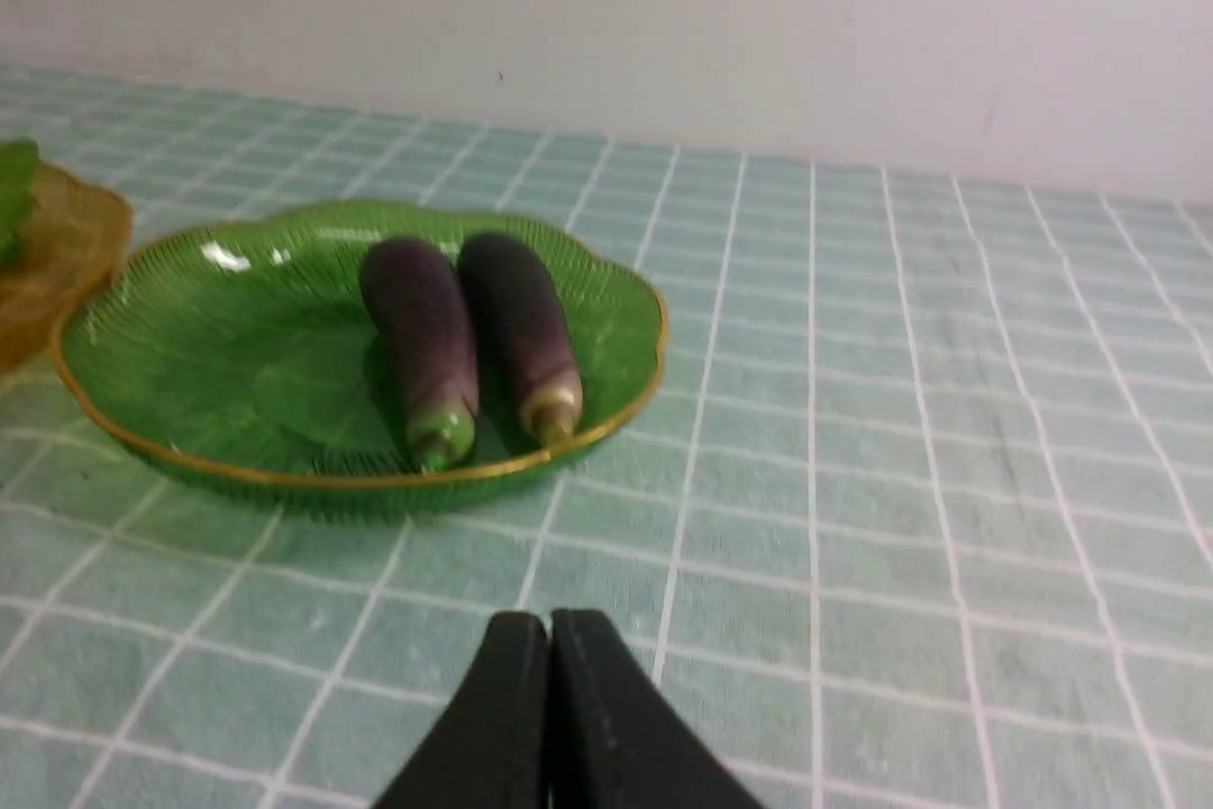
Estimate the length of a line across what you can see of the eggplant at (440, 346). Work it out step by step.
Real size ≈ 3.5 cm
Opposite edges: (392, 361), (473, 337)
Size in pixels = √((473 − 392)² + (361 − 337)²) = 84 px
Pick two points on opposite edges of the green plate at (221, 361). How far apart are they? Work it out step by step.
Real size ≈ 24.0 cm
Opposite edges: (55, 358), (662, 358)
Size in pixels = 662 − 55 = 607 px
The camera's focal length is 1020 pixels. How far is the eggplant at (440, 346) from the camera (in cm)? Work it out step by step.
Distance from the camera = focal length × real size / size in pixels = 1020 × 3.5 / 84 = 42.5 cm
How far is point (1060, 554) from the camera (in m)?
0.380
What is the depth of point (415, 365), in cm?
41.3
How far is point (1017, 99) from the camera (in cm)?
70.6
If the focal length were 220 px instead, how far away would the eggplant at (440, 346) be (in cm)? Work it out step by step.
Distance from the camera = focal length × real size / size in pixels = 220 × 3.5 / 84 = 9.2 cm
